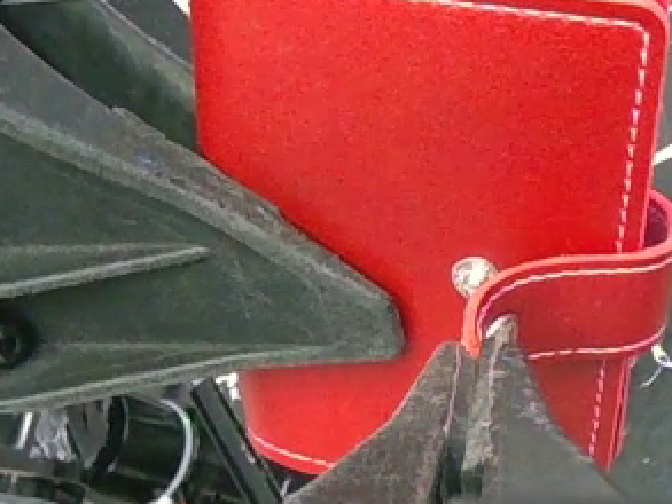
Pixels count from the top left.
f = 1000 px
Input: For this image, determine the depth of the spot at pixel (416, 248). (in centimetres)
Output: approx. 16.3 cm
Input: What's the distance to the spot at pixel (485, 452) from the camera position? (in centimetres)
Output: approx. 9.6 cm
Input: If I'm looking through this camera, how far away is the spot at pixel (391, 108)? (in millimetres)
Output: approx. 151 mm
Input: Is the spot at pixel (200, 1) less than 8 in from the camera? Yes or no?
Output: yes
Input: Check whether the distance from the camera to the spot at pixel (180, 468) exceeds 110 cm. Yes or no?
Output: no
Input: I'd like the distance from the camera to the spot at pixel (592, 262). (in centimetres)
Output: approx. 14.9 cm
